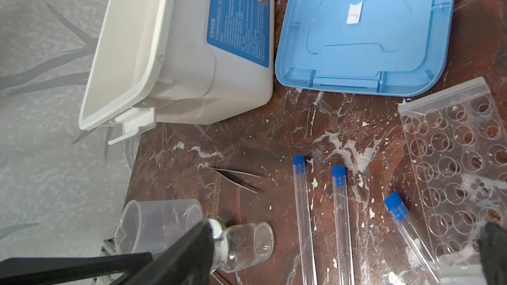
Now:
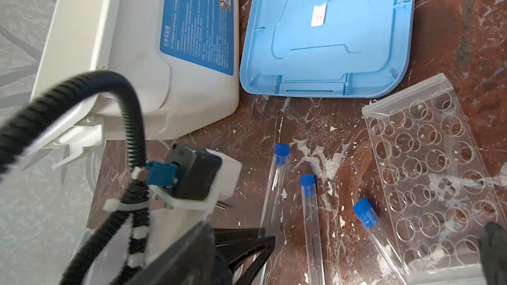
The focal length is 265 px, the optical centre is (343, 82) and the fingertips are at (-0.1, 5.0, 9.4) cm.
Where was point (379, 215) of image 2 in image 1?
[409, 209]
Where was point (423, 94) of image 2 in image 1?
[459, 96]
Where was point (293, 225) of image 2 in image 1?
[323, 213]
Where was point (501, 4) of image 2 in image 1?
out of view
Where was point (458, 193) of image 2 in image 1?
[491, 194]
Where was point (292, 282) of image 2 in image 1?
[321, 266]
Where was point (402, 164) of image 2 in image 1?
[436, 162]
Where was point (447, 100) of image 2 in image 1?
[484, 103]
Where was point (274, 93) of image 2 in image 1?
[308, 86]
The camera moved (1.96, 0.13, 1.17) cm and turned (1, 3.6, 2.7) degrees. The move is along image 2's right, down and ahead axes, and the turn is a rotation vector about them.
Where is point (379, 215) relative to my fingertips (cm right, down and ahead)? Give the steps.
Match in image 1: (409, 209)
Lens distortion: small
With the camera's turn undone = (409, 209) rotated by (-1, -3.6, -2.7) degrees = (398, 210)
Shift in x = 398 - 379 = 19 px
Pixels from centre = 398 - 343 = 55 px
Depth = (focal length × move right - pixels from centre × move ahead) / shift = (265 × 1.96 - 55 × 1.17) / 19 = (519.4 - 64.35) / 19 = 455.05 / 19 = 23.9 cm
Right of the camera ≈ 3.3 cm
Down from the camera ≈ 11.2 cm
From the fingertips = (right, down, depth) - fingertips = (3.3, 11.2, 23.9) - (-0.1, 5.0, 9.4) = (3.4, 6.2, 14.5) cm
Between the fingers? no
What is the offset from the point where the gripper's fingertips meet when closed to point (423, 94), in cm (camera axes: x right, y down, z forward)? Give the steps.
Match in image 1: (459, 96)
Lens distortion: small
With the camera's turn undone = (459, 96) rotated by (-1, -3.6, -2.7) degrees = (440, 95)
Shift in x = 440 - 423 = 17 px
Pixels from centre = 440 - 343 = 97 px
Depth = (focal length × move right - pixels from centre × move ahead) / shift = (265 × 1.96 - 97 × 1.17) / 17 = (519.4 - 113.49) / 17 = 405.91 / 17 = 23.9 cm
Right of the camera = (x - centre x) × depth / focal length = (423 - 343) × 23.9 / 265 = 7.2 cm
Down from the camera = (y - centre y) × depth / focal length = (94 - 82) × 23.9 / 265 = 1.1 cm
From the fingertips = (right, down, depth) - fingertips = (7.2, 1.1, 23.9) - (-0.1, 5.0, 9.4) = (7.3, -3.9, 14.5) cm
Between the fingers? no
